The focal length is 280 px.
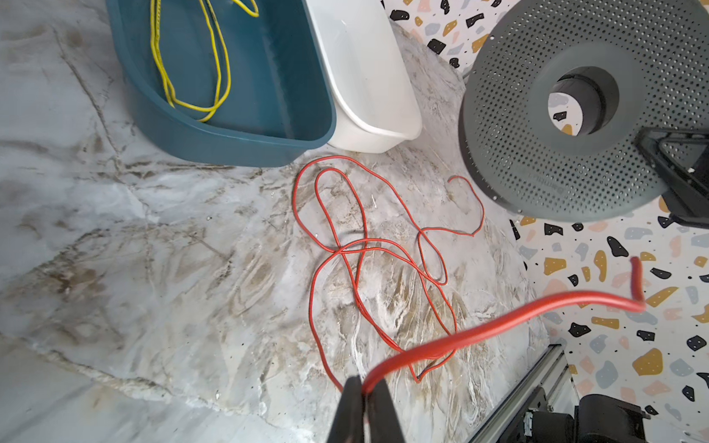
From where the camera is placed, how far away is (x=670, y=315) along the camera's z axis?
1.805 feet

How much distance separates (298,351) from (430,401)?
19.1 centimetres

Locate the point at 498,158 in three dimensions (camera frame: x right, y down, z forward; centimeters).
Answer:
(13.6, -5.4, 26.3)

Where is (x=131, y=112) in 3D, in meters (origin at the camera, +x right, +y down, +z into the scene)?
(-0.164, -0.074, 0.224)

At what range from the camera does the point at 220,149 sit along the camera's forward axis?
22.2cm

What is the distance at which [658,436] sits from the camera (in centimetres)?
33.0

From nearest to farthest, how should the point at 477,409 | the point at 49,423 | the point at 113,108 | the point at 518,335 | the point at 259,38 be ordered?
the point at 49,423 < the point at 113,108 < the point at 259,38 < the point at 477,409 < the point at 518,335

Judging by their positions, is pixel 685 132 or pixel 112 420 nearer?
pixel 112 420

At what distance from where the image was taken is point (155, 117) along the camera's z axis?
0.193 meters

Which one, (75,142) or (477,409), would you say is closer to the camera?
(75,142)

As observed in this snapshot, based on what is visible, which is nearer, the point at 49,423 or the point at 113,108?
the point at 49,423

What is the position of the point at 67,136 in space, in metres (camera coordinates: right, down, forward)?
(-0.190, -0.052, 0.203)

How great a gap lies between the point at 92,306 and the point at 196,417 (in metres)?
0.093

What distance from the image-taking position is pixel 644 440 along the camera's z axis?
0.328 meters

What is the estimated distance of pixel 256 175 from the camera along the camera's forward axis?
28.4cm

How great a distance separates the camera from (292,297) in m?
0.265

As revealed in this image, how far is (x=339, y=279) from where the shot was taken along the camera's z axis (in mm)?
305

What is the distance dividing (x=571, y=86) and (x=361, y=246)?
0.846 feet

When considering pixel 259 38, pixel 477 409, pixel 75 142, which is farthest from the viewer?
pixel 477 409

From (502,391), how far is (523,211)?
331mm

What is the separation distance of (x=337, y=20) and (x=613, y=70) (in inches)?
14.52

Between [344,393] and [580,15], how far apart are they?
0.317 metres

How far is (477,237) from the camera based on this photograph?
21.83 inches
